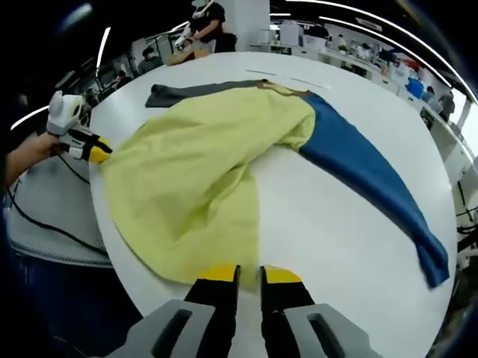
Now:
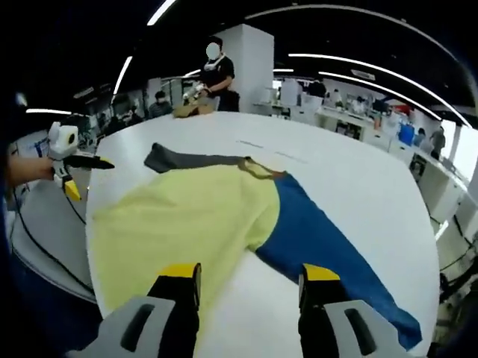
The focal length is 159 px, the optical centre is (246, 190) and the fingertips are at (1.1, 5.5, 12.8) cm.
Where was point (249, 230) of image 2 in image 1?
[288, 133]
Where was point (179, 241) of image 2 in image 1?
[208, 153]
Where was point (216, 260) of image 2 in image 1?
[257, 159]
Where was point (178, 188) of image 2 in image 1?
[197, 110]
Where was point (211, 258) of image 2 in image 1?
[251, 158]
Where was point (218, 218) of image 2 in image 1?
[251, 125]
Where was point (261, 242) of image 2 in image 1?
[302, 142]
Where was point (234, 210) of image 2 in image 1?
[266, 119]
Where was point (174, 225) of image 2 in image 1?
[199, 140]
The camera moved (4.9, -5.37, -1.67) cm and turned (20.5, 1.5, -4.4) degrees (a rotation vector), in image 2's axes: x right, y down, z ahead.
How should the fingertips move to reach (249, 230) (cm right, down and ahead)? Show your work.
In image 1: (288, 133)
Lens distortion: too large to triangulate
Depth by eye ≈ 22.5 cm
Right of the camera = (x − centre x) × depth / focal length = (249 − 246) × 22.5 / 159 = 0.4 cm
Down from the camera = (y − centre y) × depth / focal length = (230 − 190) × 22.5 / 159 = 5.7 cm
Offset = (right, down, depth) − fingertips = (0.4, 5.7, 22.5) − (1.1, 5.5, 12.8) = (-0.7, 0.2, 9.7) cm
Would closing now pinch that exact spot? no
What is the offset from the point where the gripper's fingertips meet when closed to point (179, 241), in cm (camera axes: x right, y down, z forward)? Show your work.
In image 1: (208, 153)
Lens distortion: too large to triangulate
Depth by eye ≈ 19.9 cm
Right of the camera ≈ -9.3 cm
Down from the camera ≈ 7.0 cm
Offset = (right, down, depth) − fingertips = (-9.3, 7.0, 19.9) − (1.1, 5.5, 12.8) = (-10.4, 1.5, 7.1) cm
Would closing now pinch that exact spot? no
